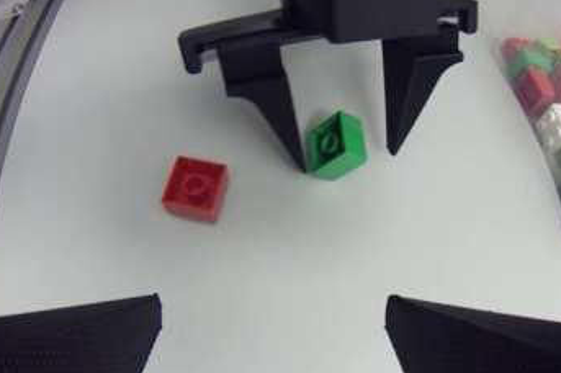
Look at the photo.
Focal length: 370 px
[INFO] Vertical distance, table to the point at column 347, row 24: 0.138 metres
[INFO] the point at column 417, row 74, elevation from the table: 0.080 metres
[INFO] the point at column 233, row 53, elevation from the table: 0.090 metres
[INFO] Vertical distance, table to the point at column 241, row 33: 0.094 metres
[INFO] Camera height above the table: 0.216 metres
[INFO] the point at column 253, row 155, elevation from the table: 0.000 metres
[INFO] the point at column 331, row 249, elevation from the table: 0.000 metres
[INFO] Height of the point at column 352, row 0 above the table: 0.146 metres
